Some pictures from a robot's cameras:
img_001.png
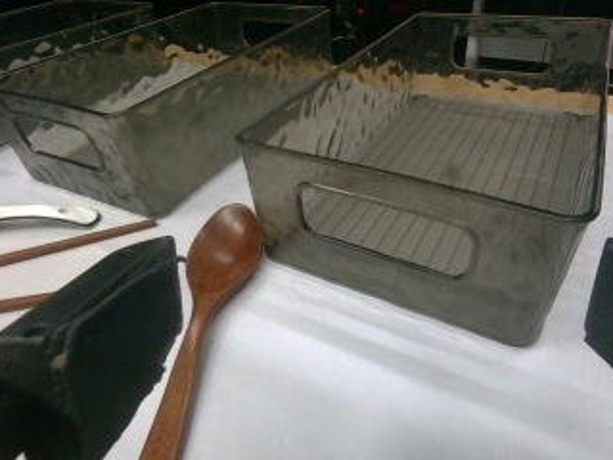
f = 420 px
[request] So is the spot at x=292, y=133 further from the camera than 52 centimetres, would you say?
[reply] No.
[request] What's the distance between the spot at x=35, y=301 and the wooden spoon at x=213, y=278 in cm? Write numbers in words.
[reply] Ten centimetres.
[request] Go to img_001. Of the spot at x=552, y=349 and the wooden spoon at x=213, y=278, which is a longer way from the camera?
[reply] The wooden spoon at x=213, y=278.
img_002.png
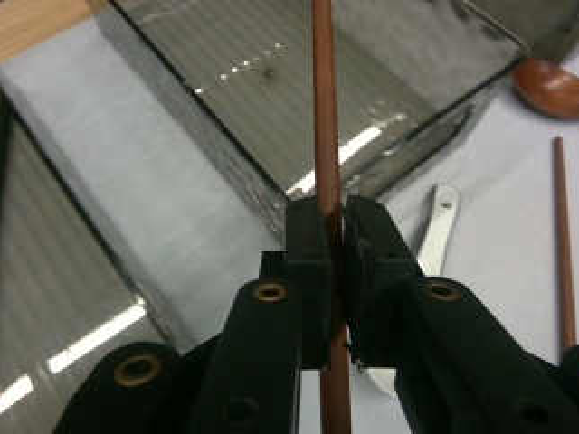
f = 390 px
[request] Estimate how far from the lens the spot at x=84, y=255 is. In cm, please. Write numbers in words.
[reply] Twenty-three centimetres.
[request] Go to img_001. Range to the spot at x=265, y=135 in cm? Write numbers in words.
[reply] Twenty-two centimetres.
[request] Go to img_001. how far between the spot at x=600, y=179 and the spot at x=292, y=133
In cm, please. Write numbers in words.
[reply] Sixteen centimetres.
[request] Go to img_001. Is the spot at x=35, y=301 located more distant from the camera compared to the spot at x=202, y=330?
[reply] Yes.
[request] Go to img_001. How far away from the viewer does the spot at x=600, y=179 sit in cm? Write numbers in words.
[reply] Fifteen centimetres.
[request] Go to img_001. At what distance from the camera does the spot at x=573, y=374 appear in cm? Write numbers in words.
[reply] Seventeen centimetres.
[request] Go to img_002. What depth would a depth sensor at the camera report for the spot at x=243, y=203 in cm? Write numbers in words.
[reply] Twenty-five centimetres.
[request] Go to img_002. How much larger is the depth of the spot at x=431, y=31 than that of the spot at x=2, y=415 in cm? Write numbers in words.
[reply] Five centimetres.
